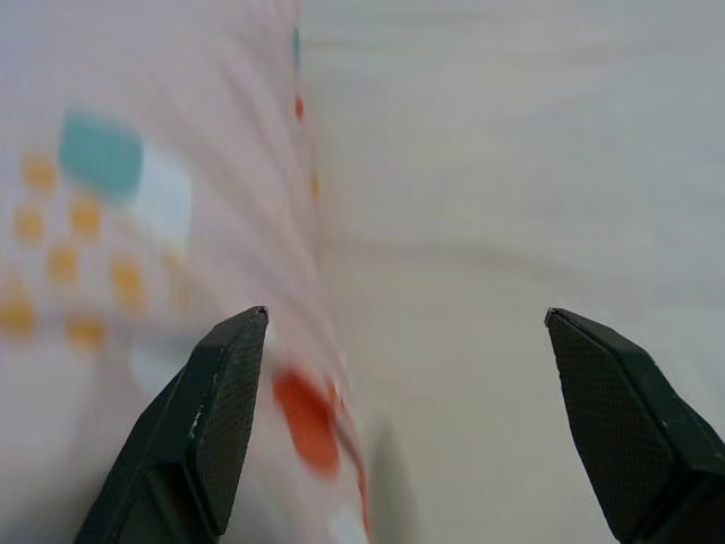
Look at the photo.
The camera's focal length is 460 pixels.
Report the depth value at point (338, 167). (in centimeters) 37.4 cm
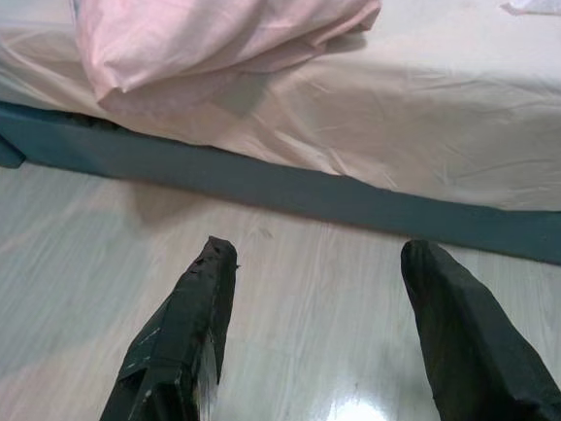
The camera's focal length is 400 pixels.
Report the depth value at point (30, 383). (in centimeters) 74.9 cm
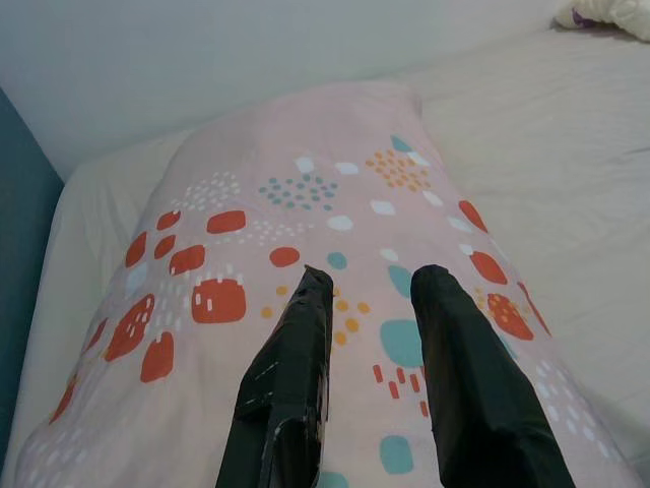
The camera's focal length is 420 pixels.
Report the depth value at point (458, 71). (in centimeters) 92.4 cm
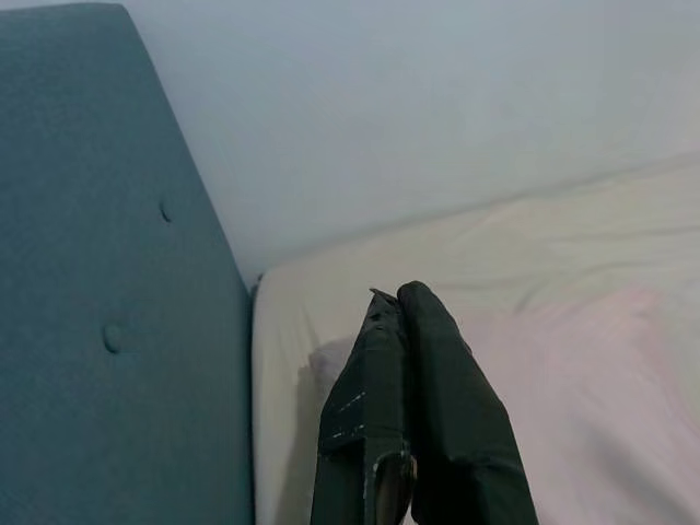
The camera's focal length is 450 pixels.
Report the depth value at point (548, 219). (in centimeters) 87.0 cm
